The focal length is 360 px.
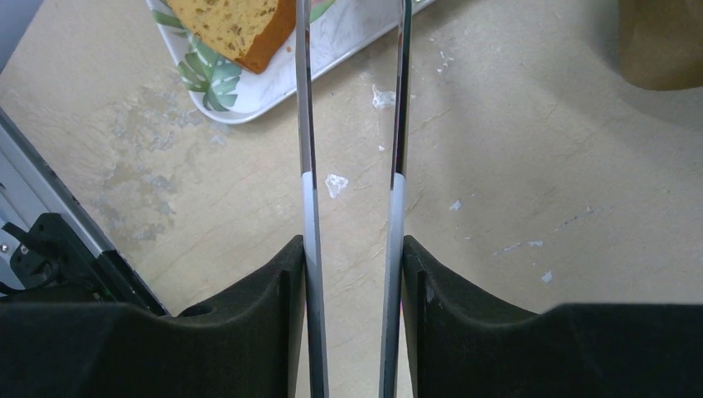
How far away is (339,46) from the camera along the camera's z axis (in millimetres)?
253

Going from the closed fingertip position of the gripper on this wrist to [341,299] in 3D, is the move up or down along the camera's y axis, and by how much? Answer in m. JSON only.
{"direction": "down", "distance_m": 0.053}

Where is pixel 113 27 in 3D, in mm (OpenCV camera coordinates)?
(-217, -156, 313)

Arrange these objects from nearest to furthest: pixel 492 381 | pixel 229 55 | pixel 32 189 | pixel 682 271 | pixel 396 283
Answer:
pixel 492 381 → pixel 396 283 → pixel 682 271 → pixel 229 55 → pixel 32 189

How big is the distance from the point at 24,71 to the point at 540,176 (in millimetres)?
466

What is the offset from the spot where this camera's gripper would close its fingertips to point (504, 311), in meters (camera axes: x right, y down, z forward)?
(0.031, 0.006, -0.078)

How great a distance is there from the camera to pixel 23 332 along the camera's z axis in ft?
0.107

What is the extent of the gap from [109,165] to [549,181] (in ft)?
1.165

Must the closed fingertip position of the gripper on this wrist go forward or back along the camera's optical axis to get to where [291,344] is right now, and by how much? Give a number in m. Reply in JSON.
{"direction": "back", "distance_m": 0.048}

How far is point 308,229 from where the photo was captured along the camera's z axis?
0.132m

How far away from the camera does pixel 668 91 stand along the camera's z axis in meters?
0.205

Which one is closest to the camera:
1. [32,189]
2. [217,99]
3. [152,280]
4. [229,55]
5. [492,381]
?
[492,381]

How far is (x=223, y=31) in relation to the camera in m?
0.250

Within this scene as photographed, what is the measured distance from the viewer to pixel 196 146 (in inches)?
11.47

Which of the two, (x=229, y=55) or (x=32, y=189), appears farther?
(x=32, y=189)

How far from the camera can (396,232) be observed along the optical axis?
0.446 ft

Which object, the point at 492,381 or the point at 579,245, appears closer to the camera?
the point at 492,381

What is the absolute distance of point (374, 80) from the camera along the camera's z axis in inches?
9.91

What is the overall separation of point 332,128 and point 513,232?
0.468 ft

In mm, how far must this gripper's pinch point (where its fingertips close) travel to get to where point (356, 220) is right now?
106

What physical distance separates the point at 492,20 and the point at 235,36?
174 mm

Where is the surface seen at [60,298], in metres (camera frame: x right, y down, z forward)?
(-0.236, 0.075, 0.280)

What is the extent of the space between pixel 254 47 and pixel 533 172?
204 mm

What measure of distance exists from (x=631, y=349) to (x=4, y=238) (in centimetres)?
45.0

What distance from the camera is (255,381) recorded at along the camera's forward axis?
2.69 inches

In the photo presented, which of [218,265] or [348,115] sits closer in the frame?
[348,115]

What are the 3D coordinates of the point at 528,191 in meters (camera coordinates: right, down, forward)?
(0.108, -0.008, 0.226)
